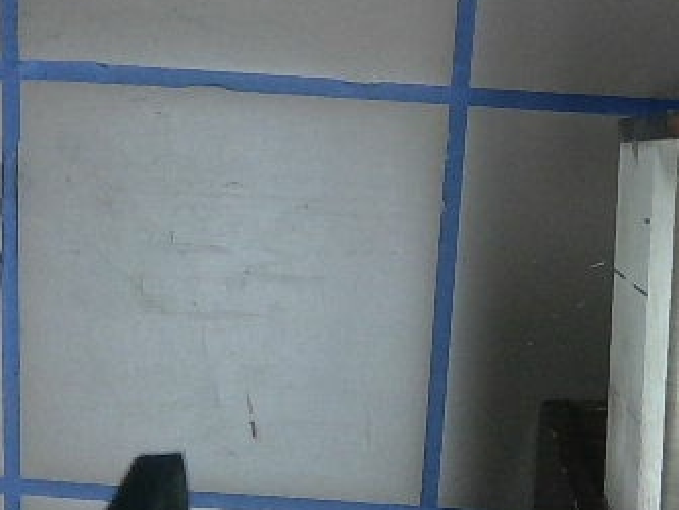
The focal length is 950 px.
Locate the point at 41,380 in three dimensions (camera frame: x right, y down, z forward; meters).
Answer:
(-0.167, 0.070, 0.551)

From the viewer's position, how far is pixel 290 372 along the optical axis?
537 millimetres

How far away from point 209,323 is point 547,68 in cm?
23.0

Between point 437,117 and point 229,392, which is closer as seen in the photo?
point 437,117

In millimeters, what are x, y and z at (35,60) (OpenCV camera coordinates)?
(-161, -104, 515)

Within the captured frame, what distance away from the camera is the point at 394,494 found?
54.6 centimetres

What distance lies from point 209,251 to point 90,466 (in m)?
0.144

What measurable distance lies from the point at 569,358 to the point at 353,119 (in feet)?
0.578

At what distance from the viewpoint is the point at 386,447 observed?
1.773 feet

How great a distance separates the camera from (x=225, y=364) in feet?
1.771

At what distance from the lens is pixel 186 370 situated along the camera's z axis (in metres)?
0.542

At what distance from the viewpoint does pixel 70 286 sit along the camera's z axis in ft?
1.768

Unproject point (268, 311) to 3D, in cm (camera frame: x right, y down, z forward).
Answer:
(-3.9, 3.1, 53.1)

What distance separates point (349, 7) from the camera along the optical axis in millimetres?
494

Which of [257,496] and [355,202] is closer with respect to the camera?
[355,202]

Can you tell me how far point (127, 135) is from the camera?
0.519 m

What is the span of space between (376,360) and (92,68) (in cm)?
21.9

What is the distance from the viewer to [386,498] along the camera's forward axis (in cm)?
54.7

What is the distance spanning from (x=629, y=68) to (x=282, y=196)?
7.70 inches
